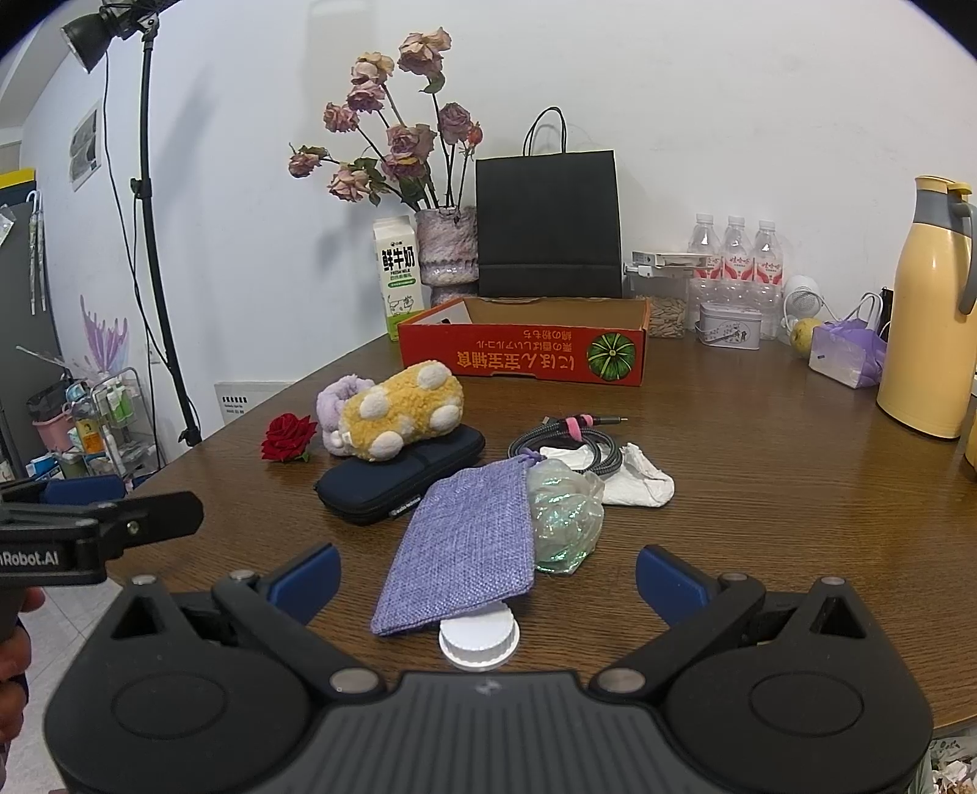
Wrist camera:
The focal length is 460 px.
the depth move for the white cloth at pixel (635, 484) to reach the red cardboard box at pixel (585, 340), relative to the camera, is farther
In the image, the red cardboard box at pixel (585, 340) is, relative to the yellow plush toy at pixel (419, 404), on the right.
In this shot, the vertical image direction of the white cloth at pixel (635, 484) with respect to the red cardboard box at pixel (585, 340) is down.
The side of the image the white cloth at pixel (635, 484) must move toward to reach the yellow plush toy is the left.
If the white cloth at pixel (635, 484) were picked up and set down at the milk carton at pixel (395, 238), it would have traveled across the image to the left.
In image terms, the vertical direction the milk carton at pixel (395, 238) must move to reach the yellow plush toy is down.
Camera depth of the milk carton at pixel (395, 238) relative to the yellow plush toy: farther.
